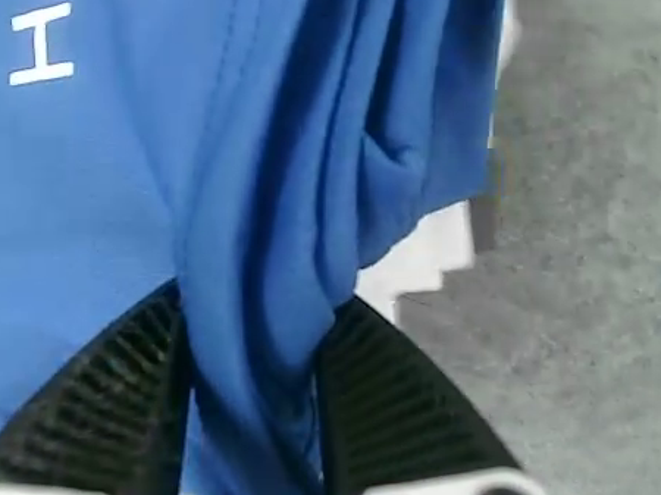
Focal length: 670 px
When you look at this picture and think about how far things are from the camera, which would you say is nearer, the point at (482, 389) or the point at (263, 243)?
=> The point at (263, 243)
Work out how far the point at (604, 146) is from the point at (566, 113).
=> 1.9 cm
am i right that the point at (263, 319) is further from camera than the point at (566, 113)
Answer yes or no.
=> No
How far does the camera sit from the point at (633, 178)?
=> 24.6 cm
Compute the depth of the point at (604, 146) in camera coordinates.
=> 24.1 cm
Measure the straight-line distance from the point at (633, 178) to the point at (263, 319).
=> 18.1 cm
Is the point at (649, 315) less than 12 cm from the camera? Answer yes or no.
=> No
